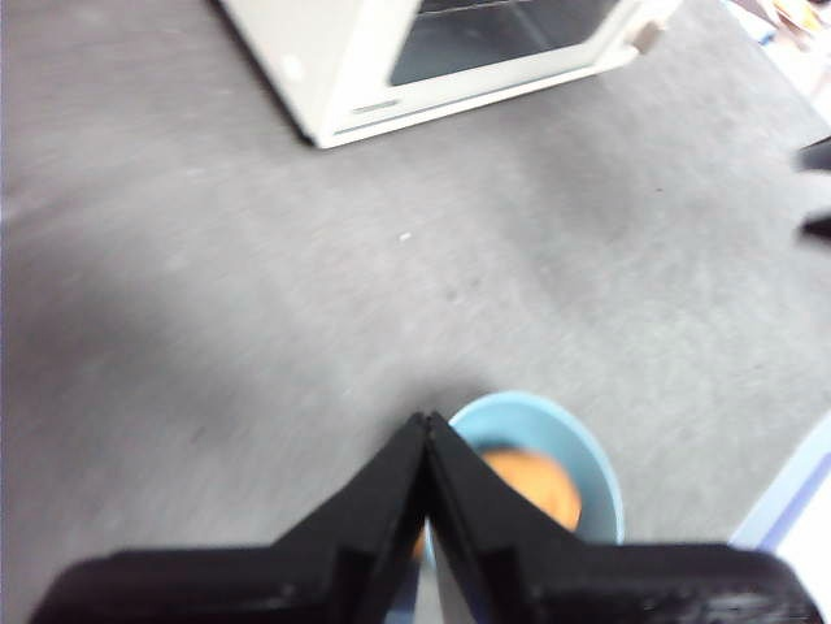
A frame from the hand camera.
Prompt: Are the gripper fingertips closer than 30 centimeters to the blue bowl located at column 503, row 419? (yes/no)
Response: Yes

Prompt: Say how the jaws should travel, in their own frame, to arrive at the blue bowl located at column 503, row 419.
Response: Right by 4.6 centimeters, then down by 11.3 centimeters, then forward by 20.5 centimeters

